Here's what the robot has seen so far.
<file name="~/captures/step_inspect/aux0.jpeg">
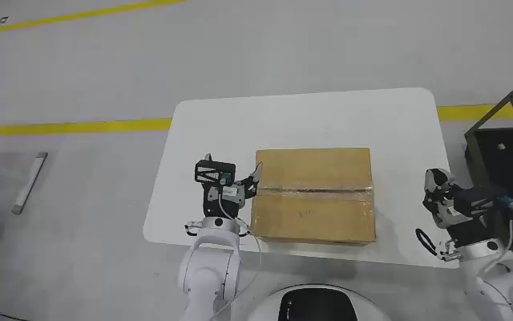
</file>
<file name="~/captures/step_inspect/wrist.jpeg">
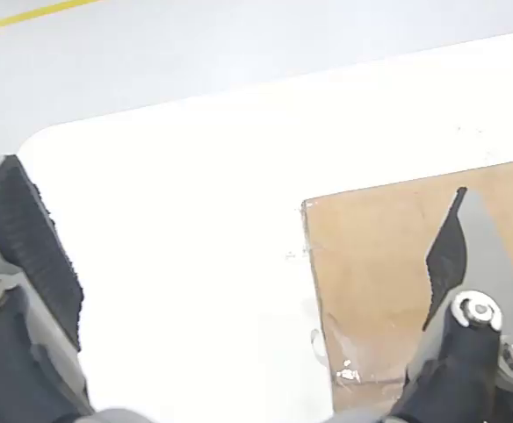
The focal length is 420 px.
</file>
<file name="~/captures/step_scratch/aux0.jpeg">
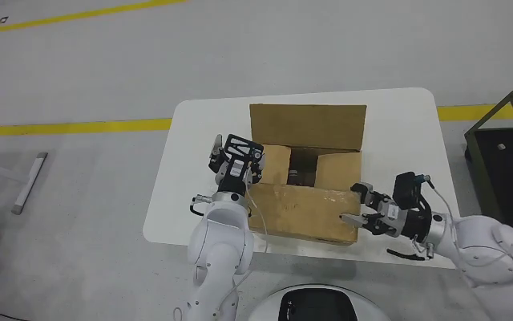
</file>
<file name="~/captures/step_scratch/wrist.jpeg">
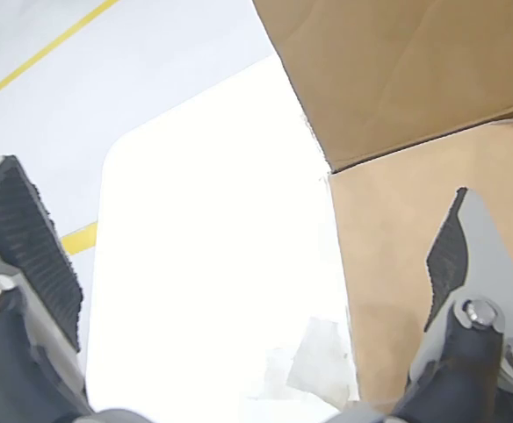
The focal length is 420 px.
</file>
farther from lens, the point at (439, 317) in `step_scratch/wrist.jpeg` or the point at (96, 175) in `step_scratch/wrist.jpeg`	The point at (96, 175) in `step_scratch/wrist.jpeg`
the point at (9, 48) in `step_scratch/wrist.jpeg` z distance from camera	268.9 cm
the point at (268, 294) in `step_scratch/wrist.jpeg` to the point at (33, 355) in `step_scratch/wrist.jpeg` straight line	37.4 cm
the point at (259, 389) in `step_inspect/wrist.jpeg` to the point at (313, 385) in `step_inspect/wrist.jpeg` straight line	4.8 cm
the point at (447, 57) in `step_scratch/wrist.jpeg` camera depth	22.0 cm
